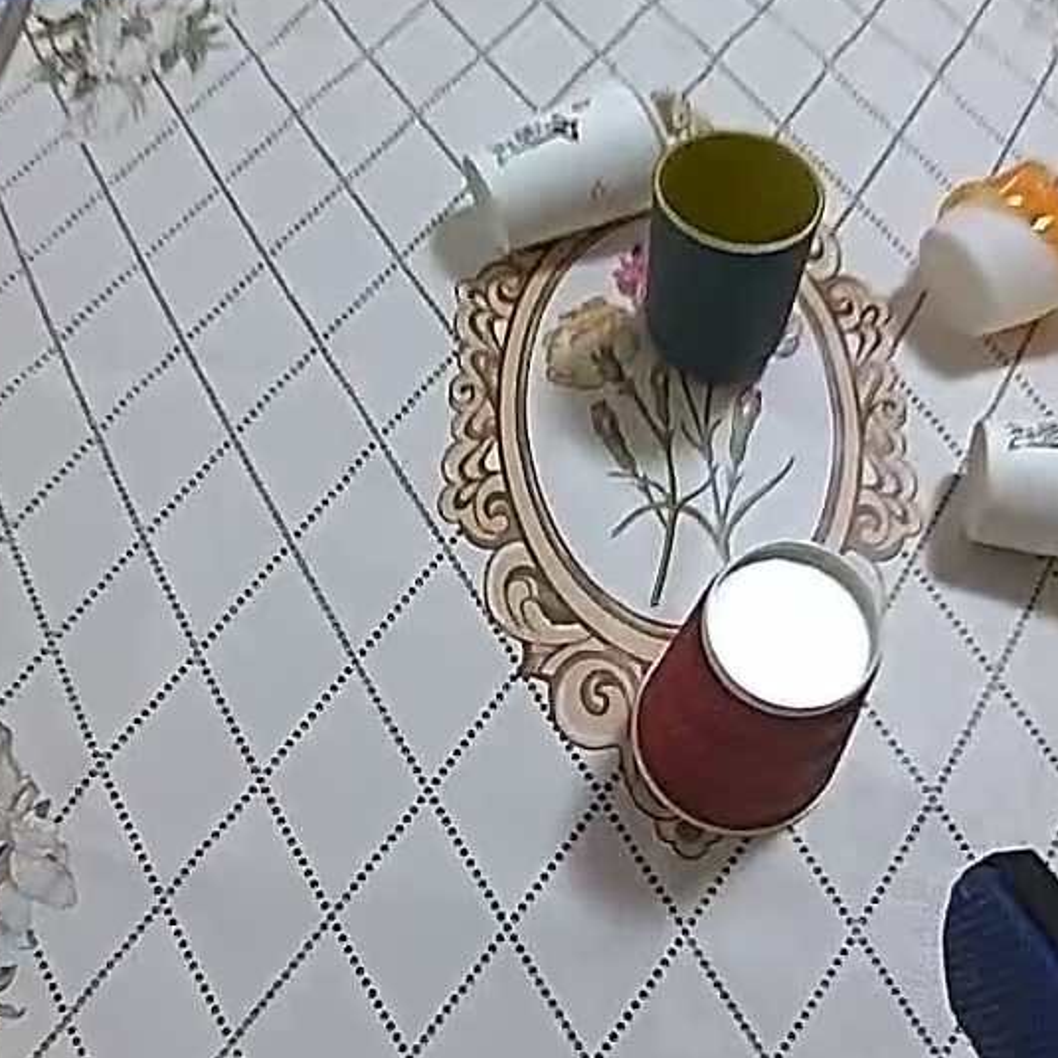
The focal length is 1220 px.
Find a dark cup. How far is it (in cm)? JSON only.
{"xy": [730, 258], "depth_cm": 47.5}
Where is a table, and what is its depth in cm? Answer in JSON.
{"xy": [250, 942], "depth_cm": 45.3}
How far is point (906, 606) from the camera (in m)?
0.507
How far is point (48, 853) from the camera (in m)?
0.472
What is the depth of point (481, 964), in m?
0.445
